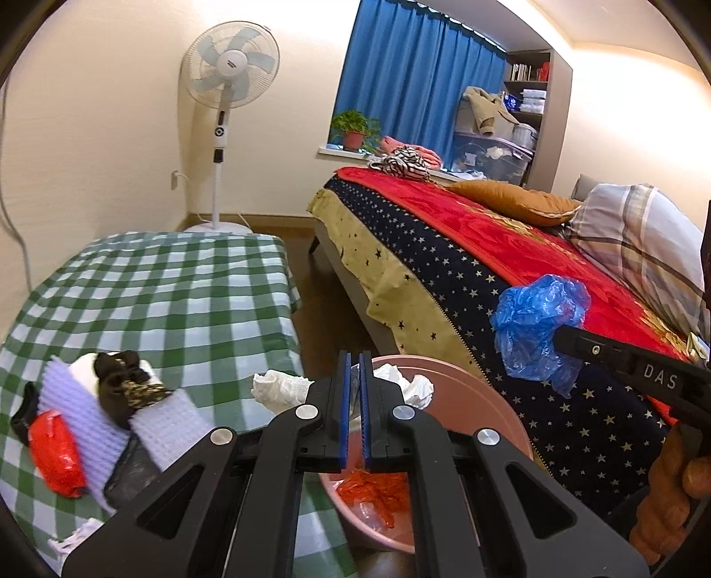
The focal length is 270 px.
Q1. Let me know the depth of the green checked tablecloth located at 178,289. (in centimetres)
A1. about 33.7 cm

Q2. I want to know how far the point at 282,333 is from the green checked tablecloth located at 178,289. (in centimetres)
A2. about 18.3 cm

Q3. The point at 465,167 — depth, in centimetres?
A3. about 216.6 cm

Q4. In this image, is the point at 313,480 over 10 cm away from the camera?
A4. yes

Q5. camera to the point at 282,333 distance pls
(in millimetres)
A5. about 303 mm

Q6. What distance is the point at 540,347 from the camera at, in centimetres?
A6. about 14.8 cm

